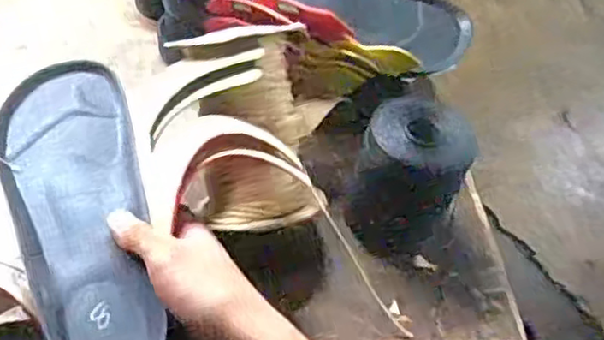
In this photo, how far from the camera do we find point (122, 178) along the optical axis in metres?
0.465

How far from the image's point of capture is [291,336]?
15.82 inches

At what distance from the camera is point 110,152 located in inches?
18.91

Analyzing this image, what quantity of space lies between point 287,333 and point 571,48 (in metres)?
1.723

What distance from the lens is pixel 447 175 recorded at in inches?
19.51

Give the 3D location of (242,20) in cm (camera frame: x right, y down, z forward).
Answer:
(-5.2, -12.9, 57.8)

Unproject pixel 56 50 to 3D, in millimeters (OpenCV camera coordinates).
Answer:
(-248, -120, 651)

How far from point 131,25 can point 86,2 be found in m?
0.064

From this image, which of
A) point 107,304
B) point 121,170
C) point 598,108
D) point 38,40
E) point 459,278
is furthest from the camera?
point 598,108

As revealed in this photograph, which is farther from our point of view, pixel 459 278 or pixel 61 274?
pixel 459 278

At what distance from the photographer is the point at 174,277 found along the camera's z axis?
1.298 ft

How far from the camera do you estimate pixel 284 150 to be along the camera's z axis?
47.2 centimetres

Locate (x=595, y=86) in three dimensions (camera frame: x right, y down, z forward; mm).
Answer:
(725, -212, 1805)

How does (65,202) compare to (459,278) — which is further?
(459,278)

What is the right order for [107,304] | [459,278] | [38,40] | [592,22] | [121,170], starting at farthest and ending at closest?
1. [592,22]
2. [38,40]
3. [459,278]
4. [121,170]
5. [107,304]

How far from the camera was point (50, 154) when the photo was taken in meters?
0.468

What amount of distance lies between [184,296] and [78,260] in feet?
0.279

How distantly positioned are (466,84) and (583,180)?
0.479m

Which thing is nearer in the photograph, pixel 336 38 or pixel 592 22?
pixel 336 38

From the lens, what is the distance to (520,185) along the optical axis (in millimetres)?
1515

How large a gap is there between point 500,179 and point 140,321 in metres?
1.202

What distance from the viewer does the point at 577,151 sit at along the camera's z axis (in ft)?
5.390

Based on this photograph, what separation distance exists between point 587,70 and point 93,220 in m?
1.669
